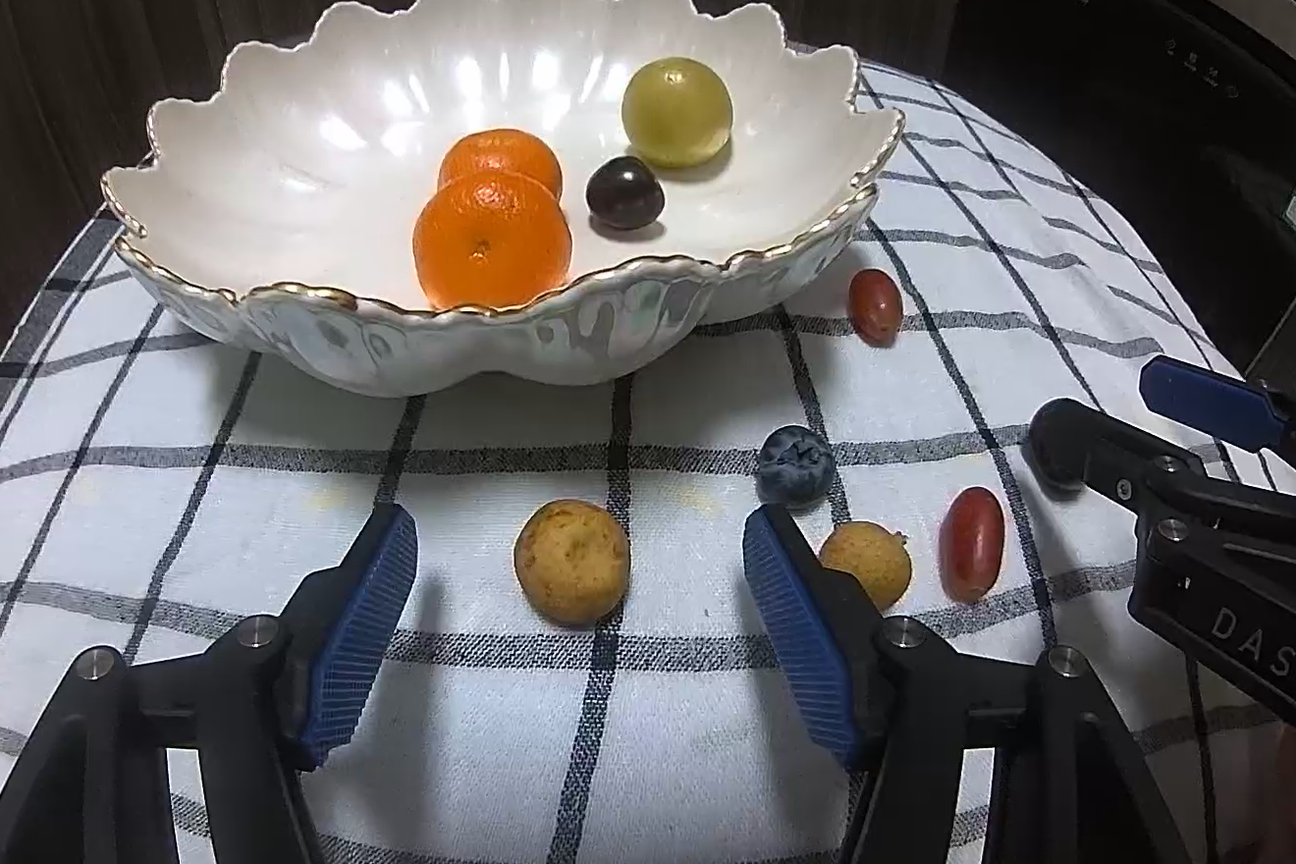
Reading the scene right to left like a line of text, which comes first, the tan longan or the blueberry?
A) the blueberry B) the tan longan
A)
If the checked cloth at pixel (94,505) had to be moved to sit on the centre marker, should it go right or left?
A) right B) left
A)
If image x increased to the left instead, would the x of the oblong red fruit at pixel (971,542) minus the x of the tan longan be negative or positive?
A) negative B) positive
A)
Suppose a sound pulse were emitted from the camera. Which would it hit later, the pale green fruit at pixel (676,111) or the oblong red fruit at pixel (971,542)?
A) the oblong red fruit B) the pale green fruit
B)
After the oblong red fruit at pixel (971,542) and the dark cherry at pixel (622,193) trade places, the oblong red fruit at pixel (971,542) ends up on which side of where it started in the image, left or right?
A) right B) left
B)
